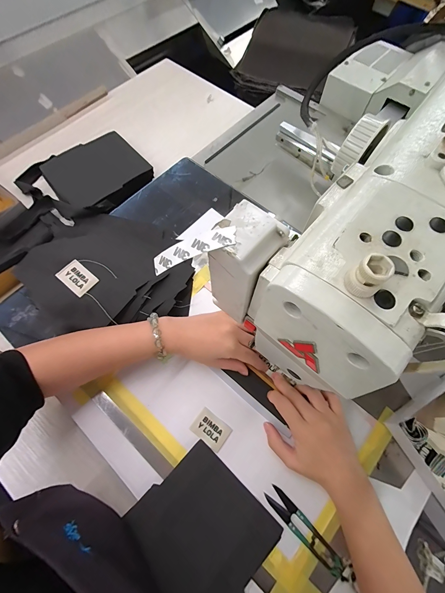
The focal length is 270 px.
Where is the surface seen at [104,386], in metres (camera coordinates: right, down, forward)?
(-0.167, 0.127, 0.387)

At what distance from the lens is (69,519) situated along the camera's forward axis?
27.3 centimetres

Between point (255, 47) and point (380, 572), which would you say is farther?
point (255, 47)

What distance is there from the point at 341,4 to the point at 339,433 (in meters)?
1.681

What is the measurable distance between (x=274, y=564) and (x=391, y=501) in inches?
6.28

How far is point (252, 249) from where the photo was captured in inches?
7.49

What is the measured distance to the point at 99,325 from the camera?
0.371 meters

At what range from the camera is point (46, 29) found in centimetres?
82.1

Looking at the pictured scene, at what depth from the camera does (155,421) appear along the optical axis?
0.374m

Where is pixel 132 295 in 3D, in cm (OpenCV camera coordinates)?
(-12.6, -0.2, 38.1)

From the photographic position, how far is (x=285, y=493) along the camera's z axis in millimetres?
340

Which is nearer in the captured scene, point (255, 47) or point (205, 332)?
point (205, 332)

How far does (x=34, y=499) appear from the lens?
0.818 ft

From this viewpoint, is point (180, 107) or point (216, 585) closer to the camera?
point (216, 585)

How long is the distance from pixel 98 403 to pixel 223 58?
4.180 ft

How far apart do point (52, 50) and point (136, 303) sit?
3.163ft

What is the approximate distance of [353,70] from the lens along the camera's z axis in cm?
58.9

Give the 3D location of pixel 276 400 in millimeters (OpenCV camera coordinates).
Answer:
(69, 133, 351)

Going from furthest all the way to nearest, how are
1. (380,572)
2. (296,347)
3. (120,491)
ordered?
(120,491), (380,572), (296,347)

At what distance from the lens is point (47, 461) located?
1.208ft

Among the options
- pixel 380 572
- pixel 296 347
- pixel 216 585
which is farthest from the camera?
pixel 216 585

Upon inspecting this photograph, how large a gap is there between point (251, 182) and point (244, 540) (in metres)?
0.568

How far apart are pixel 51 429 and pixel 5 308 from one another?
0.204 metres
